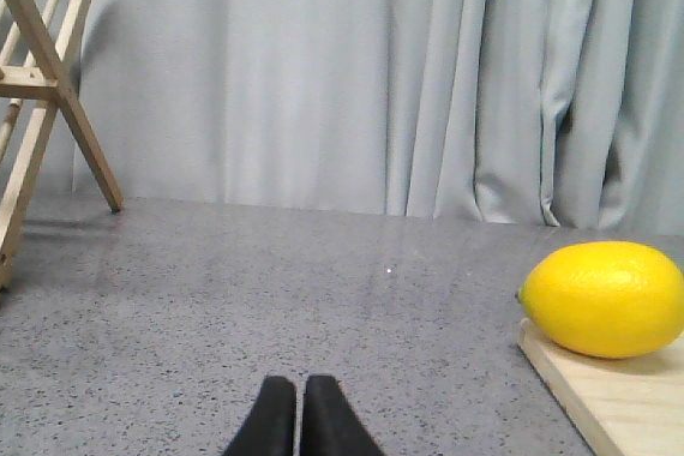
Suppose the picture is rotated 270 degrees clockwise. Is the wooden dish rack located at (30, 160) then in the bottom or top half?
bottom
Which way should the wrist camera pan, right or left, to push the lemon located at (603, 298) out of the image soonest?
left
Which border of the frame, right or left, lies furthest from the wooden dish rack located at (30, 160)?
right
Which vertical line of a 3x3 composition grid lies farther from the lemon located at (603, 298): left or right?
left
